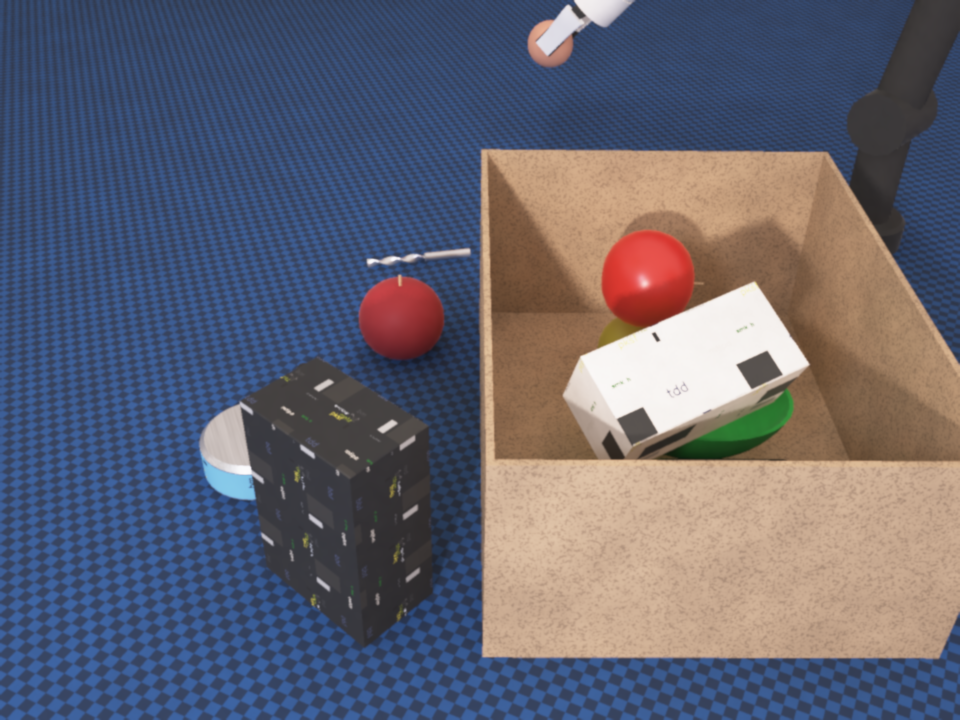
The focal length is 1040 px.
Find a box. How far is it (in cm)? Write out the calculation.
Position in the image: (683, 377)
Edge pixels: (579, 425), (785, 328)
Span in the image = sqrt((785 - 579)^2 + (425 - 328)^2) = 228 px
Real span ≈ 14.6 cm
Depth = focal length * real span / span in the image = 1040 * 14.6 / 228 = 66.6 cm
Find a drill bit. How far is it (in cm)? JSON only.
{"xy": [426, 257], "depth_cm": 106.6}
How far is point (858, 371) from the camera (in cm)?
81.4
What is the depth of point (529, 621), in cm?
65.8
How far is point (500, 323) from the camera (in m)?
0.979
